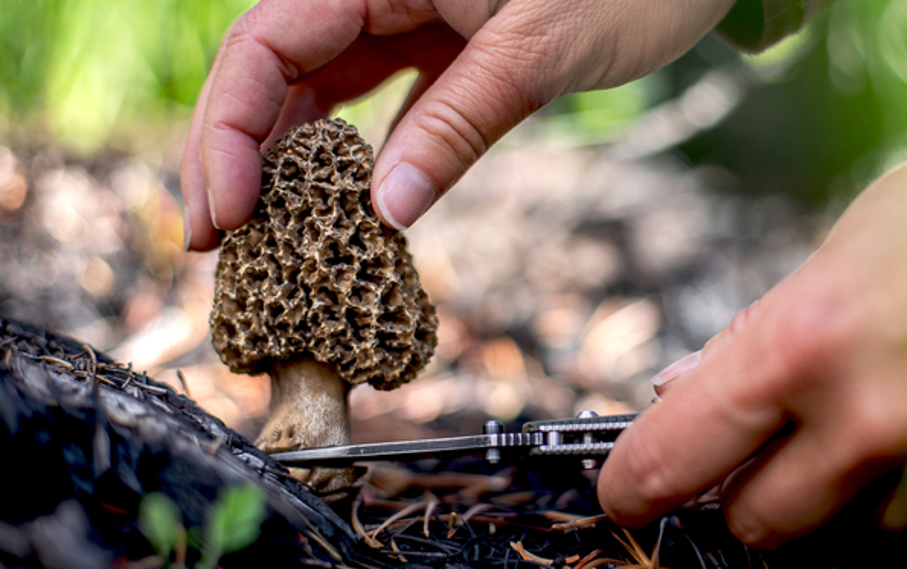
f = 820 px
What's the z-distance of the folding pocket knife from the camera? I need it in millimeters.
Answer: 207 mm
